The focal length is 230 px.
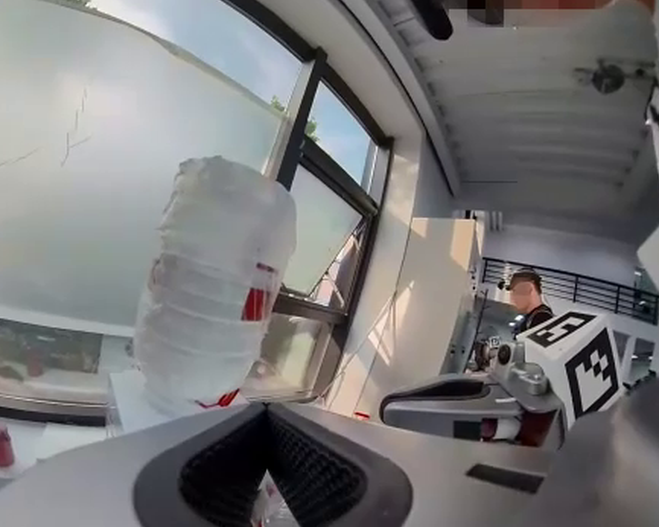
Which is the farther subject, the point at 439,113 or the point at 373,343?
the point at 439,113

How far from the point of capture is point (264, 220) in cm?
37.1

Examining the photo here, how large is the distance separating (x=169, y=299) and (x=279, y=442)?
30.1cm

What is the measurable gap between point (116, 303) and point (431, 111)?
7.828ft

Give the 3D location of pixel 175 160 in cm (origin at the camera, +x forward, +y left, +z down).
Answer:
(74.5, 58.0, -42.9)

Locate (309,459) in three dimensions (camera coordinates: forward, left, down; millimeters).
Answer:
(68, 4, 72)

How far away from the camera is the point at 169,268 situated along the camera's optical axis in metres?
0.297

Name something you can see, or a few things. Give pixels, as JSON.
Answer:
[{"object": "big clear bottle", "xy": [215, 279]}]

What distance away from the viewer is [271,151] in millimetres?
1106

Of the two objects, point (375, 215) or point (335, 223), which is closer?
point (335, 223)

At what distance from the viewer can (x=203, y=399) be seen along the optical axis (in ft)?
1.082

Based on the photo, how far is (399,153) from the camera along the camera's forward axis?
191.7 centimetres

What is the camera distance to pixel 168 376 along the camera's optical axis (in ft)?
0.910

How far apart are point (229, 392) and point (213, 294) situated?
0.209 meters

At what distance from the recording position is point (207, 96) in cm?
80.9

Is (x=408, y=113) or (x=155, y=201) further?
(x=408, y=113)

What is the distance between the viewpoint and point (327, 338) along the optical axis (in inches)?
67.68

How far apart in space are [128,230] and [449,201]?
10.120ft
